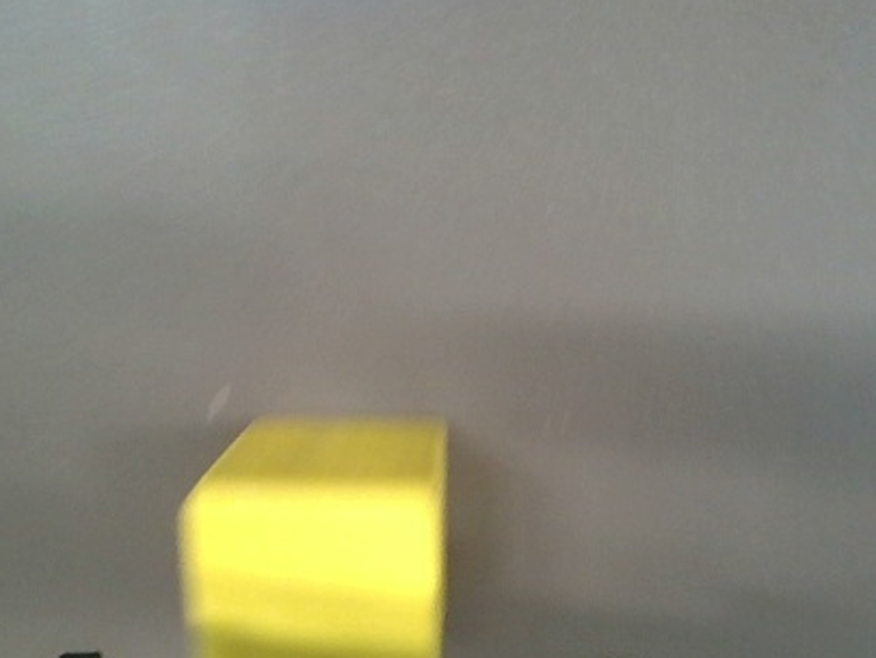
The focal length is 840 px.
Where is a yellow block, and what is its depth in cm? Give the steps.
Location: (310, 533)
Edge pixels: (182, 570), (442, 570)
Apparent size = 442 - 182 = 260 px
Actual size ≈ 5.1 cm
Depth = focal length · actual size / apparent size = 840 · 5.1 / 260 = 16.5 cm
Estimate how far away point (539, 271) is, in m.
0.195
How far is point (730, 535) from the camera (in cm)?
20.6
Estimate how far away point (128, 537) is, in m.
0.219
